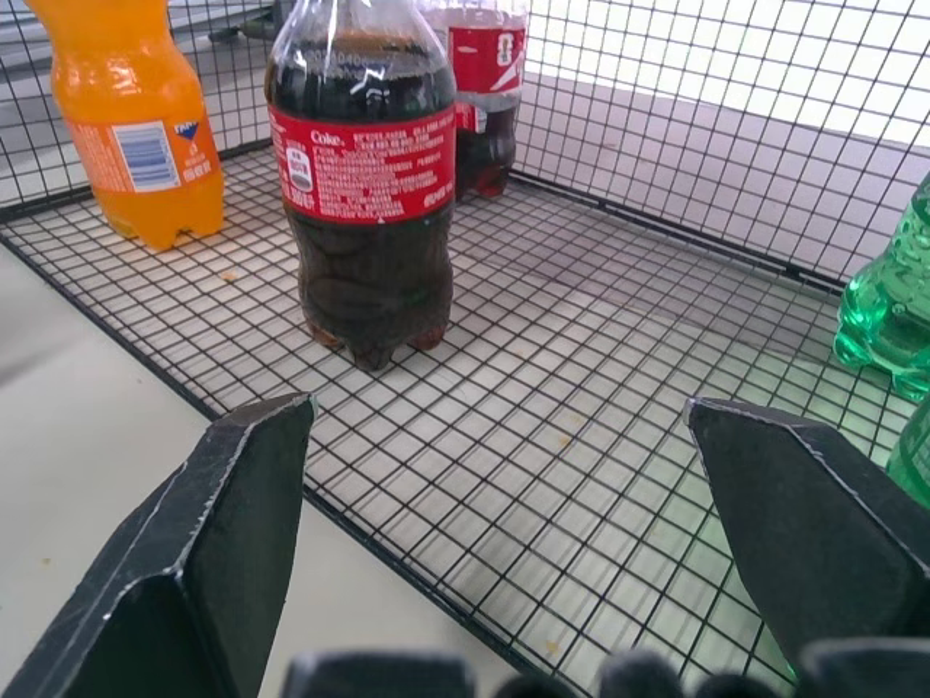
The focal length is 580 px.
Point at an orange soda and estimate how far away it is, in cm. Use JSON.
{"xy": [127, 93], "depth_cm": 25.5}
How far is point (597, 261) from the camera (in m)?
0.325
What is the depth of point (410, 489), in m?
0.197
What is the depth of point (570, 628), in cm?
16.3
